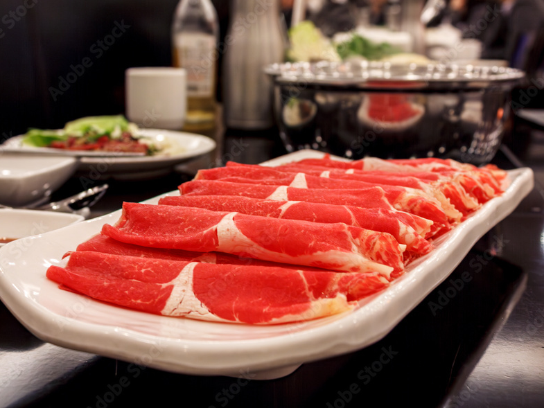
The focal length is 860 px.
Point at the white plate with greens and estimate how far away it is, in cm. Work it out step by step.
Pixel: (119, 161)
Edge pixels: (5, 143), (213, 149)
Size in the image = √((213 − 5)² + (149 − 143)²) = 208 px
True size ≈ 20.4 cm
Depth = focal length × true size / size in the image = 860 × 20.4 / 208 = 84.3 cm
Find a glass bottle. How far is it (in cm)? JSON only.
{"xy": [197, 50], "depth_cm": 111.2}
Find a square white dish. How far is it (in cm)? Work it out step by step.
Pixel: (223, 337)
Edge pixels: (19, 321), (531, 188)
Size in the image = √((531 − 19)² + (321 − 188)²) = 529 px
True size ≈ 30.1 cm
Depth = focal length × true size / size in the image = 860 × 30.1 / 529 = 48.9 cm
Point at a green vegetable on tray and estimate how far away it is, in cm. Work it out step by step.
Pixel: (95, 136)
Edge pixels: (24, 135), (163, 143)
Size in the image = √((163 − 24)² + (143 − 135)²) = 139 px
True size ≈ 13.9 cm
Depth = focal length × true size / size in the image = 860 × 13.9 / 139 = 86.0 cm
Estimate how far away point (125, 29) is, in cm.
121.8
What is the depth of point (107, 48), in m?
1.18
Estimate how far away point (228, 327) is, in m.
0.49
